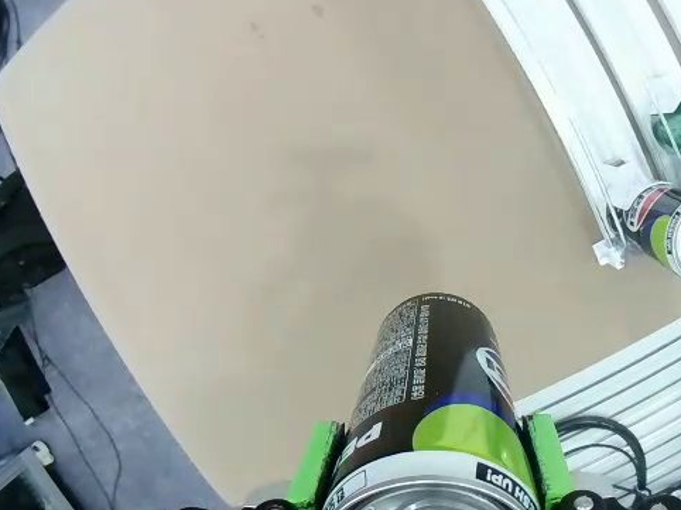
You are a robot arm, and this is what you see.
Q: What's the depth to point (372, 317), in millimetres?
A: Roughly 471 millimetres
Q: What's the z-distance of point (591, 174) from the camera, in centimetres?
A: Roughly 40 centimetres
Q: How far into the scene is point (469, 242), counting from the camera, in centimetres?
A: Roughly 44 centimetres
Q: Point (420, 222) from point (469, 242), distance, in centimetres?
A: Roughly 5 centimetres
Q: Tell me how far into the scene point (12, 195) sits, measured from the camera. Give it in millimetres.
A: Roughly 1289 millimetres
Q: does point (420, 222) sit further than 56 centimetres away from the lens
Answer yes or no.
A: No
